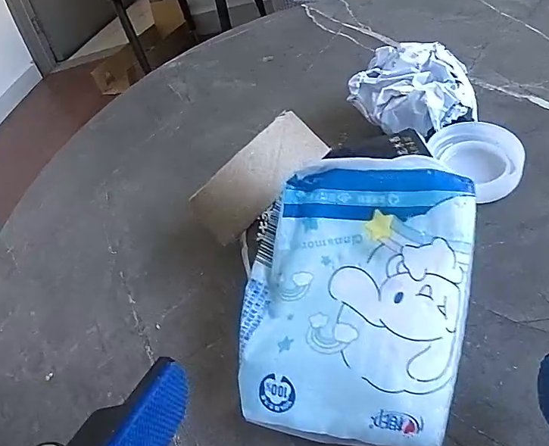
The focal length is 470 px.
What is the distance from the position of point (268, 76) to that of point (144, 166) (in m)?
0.09

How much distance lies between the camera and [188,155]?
0.797ft

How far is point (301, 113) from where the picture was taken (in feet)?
0.79

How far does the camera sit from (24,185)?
1.42 m

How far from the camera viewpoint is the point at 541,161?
17.2 cm

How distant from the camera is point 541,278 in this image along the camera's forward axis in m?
0.14

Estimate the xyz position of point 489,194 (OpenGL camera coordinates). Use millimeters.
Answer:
(82, 11, -164)

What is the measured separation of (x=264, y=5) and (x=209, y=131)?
1541 mm

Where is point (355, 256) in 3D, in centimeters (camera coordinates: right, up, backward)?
(2.1, -0.9, -11.9)

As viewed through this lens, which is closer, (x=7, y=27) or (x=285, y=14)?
(x=285, y=14)

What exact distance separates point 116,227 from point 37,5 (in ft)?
7.94

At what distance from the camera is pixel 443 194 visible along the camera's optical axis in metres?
0.11

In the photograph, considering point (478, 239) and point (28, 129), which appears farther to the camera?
point (28, 129)

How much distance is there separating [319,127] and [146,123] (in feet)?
0.39

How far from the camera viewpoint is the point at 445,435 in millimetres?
114

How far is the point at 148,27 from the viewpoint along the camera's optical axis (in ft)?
5.68

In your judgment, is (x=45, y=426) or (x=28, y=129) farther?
(x=28, y=129)
